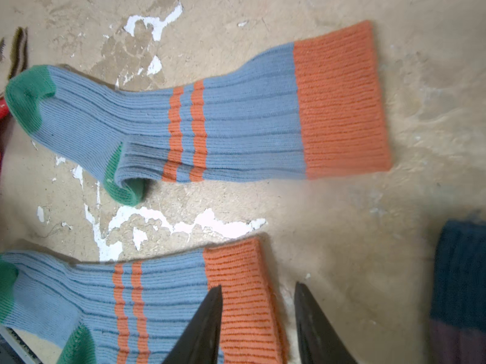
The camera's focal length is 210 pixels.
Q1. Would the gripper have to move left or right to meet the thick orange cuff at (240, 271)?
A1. Pretty sure it's left.

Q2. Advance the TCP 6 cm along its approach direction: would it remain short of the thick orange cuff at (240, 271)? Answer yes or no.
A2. no

